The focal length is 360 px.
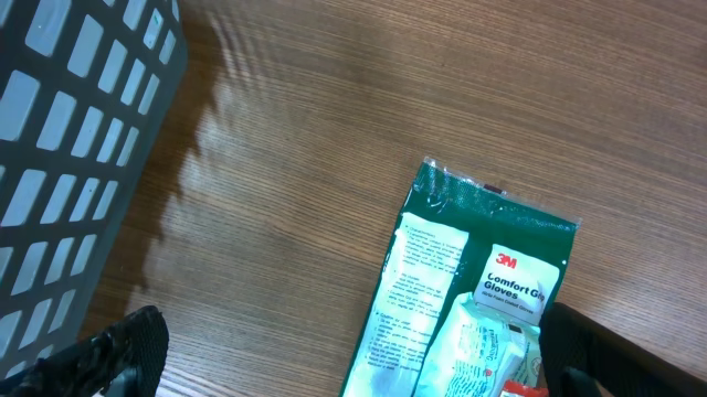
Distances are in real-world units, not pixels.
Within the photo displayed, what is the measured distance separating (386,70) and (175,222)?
208 mm

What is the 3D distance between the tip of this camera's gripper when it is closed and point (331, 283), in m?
0.189

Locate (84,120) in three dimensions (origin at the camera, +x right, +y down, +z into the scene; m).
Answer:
(-0.137, -0.040, 0.180)

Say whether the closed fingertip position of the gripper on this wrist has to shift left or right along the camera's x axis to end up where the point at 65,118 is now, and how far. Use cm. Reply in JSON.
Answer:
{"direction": "left", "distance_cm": 13.5}

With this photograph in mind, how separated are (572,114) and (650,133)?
69 mm

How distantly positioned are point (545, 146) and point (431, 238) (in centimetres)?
12.6

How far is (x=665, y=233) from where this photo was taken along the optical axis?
0.964ft

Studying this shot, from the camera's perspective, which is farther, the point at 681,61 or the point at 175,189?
the point at 681,61

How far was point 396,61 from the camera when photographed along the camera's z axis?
0.295 m

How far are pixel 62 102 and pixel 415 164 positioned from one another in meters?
0.223

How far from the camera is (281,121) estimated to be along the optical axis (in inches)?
11.32

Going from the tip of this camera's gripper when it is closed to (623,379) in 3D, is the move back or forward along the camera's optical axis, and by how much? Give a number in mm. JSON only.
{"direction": "back", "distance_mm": 29}

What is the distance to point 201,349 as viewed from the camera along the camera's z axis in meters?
0.274

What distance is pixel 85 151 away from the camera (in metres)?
0.190

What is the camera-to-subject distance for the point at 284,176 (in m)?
0.285

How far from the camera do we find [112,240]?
0.887 feet

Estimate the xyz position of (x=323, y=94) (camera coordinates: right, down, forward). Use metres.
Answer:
(-0.026, -0.085, 0.290)

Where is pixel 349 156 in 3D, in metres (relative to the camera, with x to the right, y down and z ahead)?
(-0.004, -0.035, 0.288)

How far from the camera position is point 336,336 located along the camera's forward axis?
0.278 meters

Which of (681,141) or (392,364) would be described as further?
(681,141)

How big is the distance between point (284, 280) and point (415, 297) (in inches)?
3.99

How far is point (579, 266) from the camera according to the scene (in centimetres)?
28.9

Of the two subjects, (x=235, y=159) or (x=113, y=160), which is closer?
(x=113, y=160)

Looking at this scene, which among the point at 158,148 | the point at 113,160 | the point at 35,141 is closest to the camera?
the point at 35,141

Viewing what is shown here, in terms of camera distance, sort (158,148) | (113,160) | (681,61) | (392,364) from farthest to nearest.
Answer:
(681,61), (158,148), (392,364), (113,160)

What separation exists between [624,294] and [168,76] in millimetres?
394

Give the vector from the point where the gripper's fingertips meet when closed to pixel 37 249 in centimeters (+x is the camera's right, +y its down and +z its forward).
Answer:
(-15.7, -0.8, 8.2)
